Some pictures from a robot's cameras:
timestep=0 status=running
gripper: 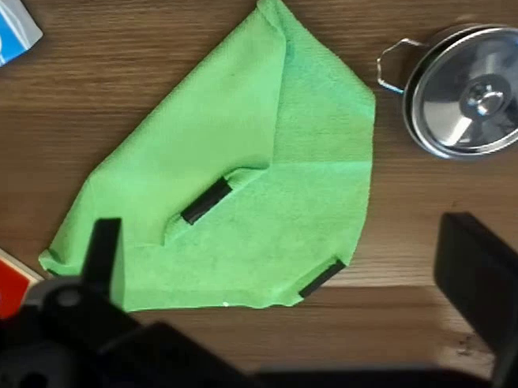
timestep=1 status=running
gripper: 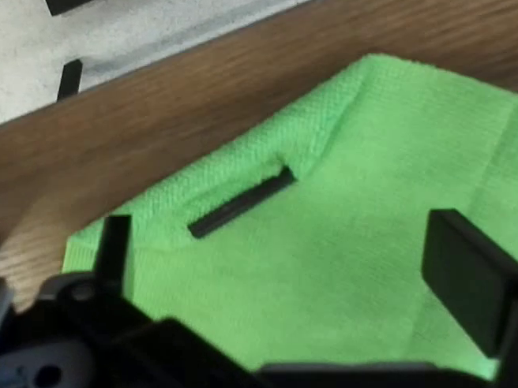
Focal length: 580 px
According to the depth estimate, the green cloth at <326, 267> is 24.6 cm from the camera.
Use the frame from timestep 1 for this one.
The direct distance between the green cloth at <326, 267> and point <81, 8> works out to 88.7 cm.
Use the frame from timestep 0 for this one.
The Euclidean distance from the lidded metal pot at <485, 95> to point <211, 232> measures 24.0 cm.
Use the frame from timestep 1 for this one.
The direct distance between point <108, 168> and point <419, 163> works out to 12.7 cm.
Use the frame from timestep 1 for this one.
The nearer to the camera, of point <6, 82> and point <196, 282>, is point <196, 282>.
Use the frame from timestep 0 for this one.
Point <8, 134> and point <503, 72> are 37.1 cm apart.
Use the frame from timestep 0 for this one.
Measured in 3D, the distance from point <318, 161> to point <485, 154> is 12.3 cm.
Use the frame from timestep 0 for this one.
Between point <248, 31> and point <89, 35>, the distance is 11.7 cm.
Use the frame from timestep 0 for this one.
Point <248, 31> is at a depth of 41.2 cm.
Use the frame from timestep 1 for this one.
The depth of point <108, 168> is 24.9 cm.
